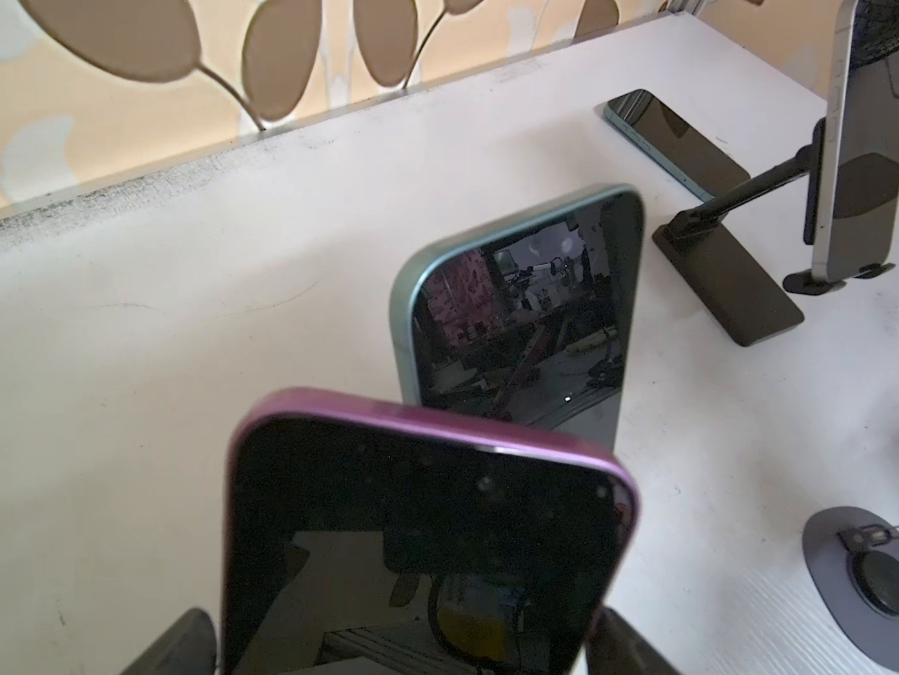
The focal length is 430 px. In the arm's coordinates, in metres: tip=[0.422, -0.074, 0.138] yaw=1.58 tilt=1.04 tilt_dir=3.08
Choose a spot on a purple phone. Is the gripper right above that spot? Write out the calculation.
Purple phone: pixel (422, 571)
Spot straight below the gripper: (404, 628)
Error right in the picture ≈ 0.000 m
Error up in the picture ≈ 0.006 m
Picture right, in the arm's axes = (cos(yaw), sin(yaw)) = (cos(1.58), sin(1.58)) = (-0.009, 1.000)
Picture up, in the arm's axes = (-sin(yaw), cos(yaw)) = (-1.000, -0.009)
Move = error right * picture right + error up * picture up = 0.000 * (-0.009, 1.000) + 0.006 * (-1.000, -0.009) = (-0.006, 0.000) m
Target = tip + move = (0.422, -0.074) + (-0.006, 0.000) = (0.416, -0.074) m
Length of the move = sqrt((-0.006)^2 + 0.000^2) = 0.006 m
Lined up (within 0.02 m)? 0.006 < 0.02, so yes
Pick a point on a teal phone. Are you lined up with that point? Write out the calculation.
Teal phone: pixel (522, 315)
Spot straight below the gripper: (404, 628)
Error right in the picture ≈ 0.023 m
Error up in the picture ≈ 0.055 m
Picture right, in the arm's axes = (cos(yaw), sin(yaw)) = (cos(1.58), sin(1.58)) = (-0.009, 1.000)
Picture up, in the arm's axes = (-sin(yaw), cos(yaw)) = (-1.000, -0.009)
Move = error right * picture right + error up * picture up = 0.023 * (-0.009, 1.000) + 0.055 * (-1.000, -0.009) = (-0.055, 0.023) m
Target = tip + move = (0.422, -0.074) + (-0.055, 0.023) = (0.367, -0.051) m
Length of the move = sqrt((-0.055)^2 + 0.023^2) = 0.060 m
Lined up (within 0.02 m)? 0.060 >= 0.02, so no
